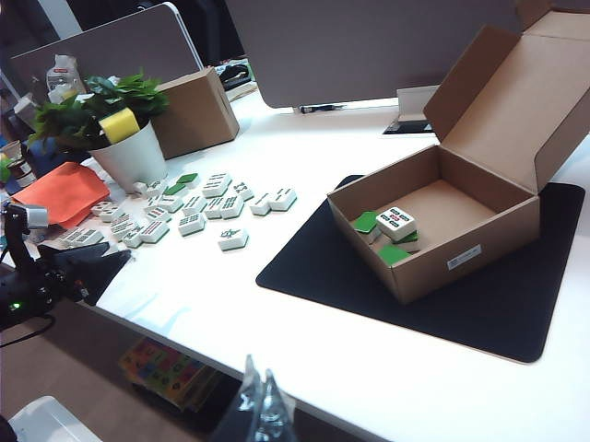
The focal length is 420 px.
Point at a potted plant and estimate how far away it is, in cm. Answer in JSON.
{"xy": [136, 160], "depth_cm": 97.7}
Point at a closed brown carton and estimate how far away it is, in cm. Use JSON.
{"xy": [194, 110], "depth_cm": 107.8}
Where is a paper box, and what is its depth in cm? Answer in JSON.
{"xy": [479, 244], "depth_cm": 46.4}
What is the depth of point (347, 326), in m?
0.482
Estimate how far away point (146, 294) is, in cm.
66.5
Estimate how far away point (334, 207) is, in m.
0.598
